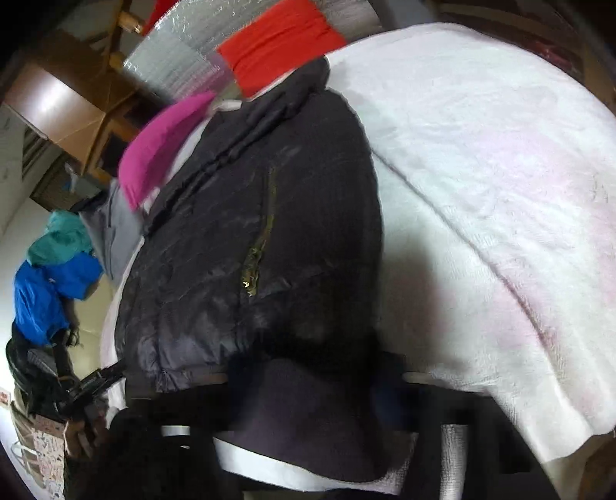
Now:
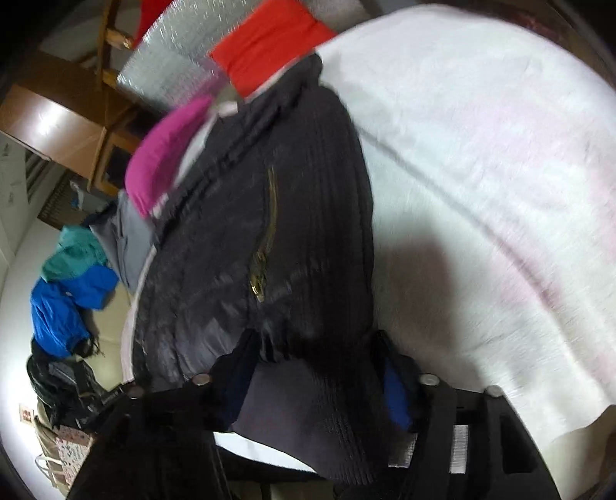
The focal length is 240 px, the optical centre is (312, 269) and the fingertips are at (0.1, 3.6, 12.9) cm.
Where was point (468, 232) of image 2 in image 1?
[473, 266]
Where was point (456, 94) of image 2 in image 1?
[469, 119]
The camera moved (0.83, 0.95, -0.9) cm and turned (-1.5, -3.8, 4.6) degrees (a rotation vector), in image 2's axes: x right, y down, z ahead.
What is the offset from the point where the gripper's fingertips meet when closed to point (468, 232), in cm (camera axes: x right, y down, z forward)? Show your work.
In image 1: (473, 266)
Lens distortion: too large to triangulate
Depth ≈ 11.5 cm
Right of the camera ≈ 8.9 cm
Down from the camera ≈ -2.2 cm
From the fingertips = (right, down, depth) - fingertips = (8.9, -2.2, 11.5) - (0.1, 3.6, 12.9) = (8.8, -5.8, -1.4) cm
Between the fingers? no
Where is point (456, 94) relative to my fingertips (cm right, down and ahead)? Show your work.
In image 1: (469, 119)
Lens distortion: large, but it mostly cancels out here
With the camera's turn undone = (469, 119) rotated by (1.5, 3.8, -4.6) degrees = (482, 89)
Disparity in x = 482 - 456 = 26 px
Pixels from centre = 482 - 312 = 170 px
Depth = (focal length * move right - pixels from centre * move ahead) / disparity = (240 * 0.83 - 170 * (-0.9)) / 26 = (199.2 - (-153)) / 26 = 352.2 / 26 = 13.5 cm
Right of the camera ≈ 12.3 cm
Down from the camera ≈ -15.0 cm
From the fingertips = (right, down, depth) - fingertips = (12.3, -15.0, 13.5) - (0.1, 3.6, 12.9) = (12.2, -18.6, 0.6) cm
Between the fingers? no
